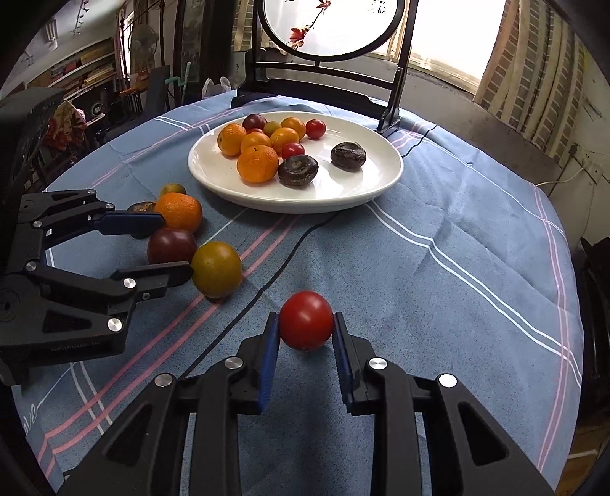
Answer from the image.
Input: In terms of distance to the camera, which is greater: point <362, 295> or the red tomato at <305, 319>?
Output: point <362, 295>
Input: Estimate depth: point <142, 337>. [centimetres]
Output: 13.3 cm
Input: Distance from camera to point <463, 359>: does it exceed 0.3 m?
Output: nope
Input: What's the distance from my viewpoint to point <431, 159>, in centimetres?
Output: 34.4 cm
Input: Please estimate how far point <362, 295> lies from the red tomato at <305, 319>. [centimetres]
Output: 7.4 cm
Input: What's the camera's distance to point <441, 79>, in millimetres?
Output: 649 mm
